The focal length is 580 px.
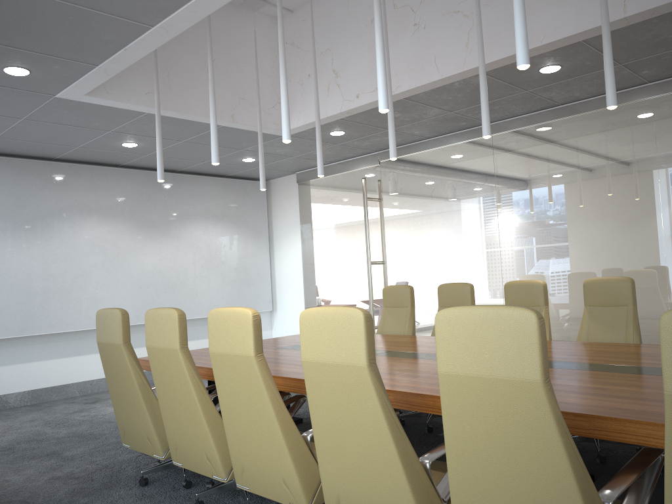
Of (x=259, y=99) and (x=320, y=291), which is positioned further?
(x=320, y=291)

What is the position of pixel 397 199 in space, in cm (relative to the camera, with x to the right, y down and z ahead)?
(96, -82, 908)

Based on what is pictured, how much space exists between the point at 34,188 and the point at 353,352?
23.7 ft

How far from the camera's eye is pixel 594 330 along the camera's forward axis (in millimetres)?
5186

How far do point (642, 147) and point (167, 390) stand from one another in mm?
5733

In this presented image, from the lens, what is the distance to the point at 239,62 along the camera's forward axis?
284 inches

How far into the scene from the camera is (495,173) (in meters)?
7.89

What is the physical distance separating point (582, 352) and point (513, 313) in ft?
8.27

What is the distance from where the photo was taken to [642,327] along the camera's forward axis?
6.61 metres

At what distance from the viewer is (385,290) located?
6.97 m

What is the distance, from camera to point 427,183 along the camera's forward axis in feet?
28.5

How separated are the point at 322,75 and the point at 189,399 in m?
4.67

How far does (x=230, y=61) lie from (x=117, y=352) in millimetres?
4169

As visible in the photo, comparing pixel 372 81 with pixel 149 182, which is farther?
pixel 149 182

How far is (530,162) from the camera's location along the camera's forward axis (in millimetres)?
7537

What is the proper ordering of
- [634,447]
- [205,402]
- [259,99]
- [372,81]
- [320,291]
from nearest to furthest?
1. [205,402]
2. [634,447]
3. [372,81]
4. [259,99]
5. [320,291]

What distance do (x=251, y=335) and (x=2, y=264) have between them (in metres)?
6.24

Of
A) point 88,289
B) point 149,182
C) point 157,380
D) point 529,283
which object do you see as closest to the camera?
point 157,380

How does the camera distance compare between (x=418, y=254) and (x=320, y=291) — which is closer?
(x=418, y=254)

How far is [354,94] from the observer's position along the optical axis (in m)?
6.76

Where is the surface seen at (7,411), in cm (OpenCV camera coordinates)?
(-440, 213, 780)

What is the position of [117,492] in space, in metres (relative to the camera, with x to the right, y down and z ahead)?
(-1.66, 1.83, 4.43)

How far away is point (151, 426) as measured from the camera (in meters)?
4.26
